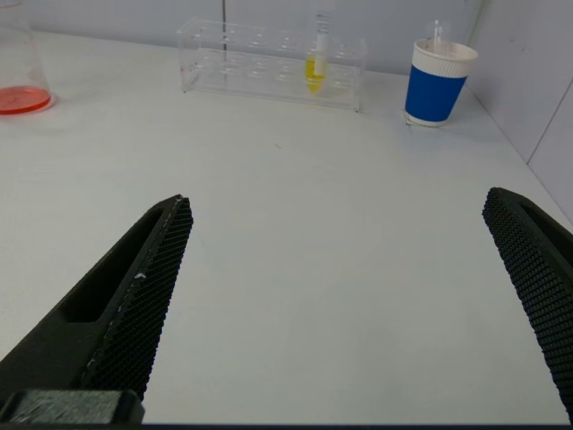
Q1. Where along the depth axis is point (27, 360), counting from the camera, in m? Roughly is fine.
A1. 0.07 m, roughly.

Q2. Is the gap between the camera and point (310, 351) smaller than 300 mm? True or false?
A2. true

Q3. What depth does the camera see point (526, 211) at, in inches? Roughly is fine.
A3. Approximately 4 in.

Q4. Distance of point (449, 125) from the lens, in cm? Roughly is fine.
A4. I'd say 51 cm.

